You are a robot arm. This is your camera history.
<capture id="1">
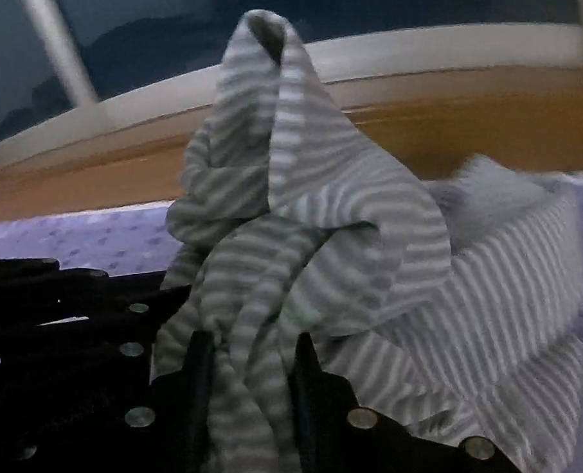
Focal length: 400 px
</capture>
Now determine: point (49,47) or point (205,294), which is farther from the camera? point (49,47)
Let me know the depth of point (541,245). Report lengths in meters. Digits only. 0.175
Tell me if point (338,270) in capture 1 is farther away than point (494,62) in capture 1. no
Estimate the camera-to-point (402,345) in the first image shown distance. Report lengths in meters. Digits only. 0.155
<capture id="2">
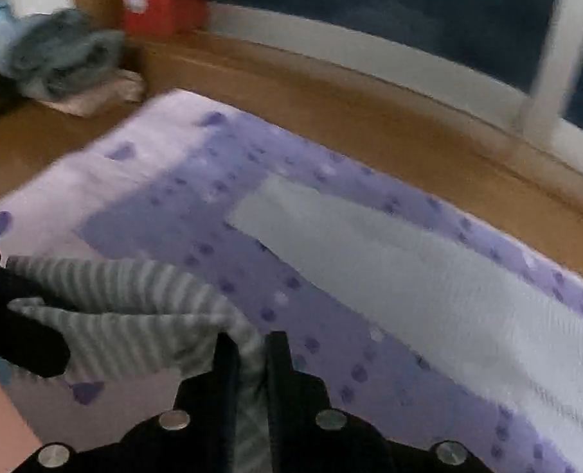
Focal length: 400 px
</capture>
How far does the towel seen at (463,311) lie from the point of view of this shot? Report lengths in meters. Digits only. 0.333
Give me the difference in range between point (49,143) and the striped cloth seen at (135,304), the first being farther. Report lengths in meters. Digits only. 0.374
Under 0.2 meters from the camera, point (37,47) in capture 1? no
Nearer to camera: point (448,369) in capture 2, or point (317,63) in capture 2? point (448,369) in capture 2
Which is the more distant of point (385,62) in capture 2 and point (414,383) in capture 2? point (385,62) in capture 2
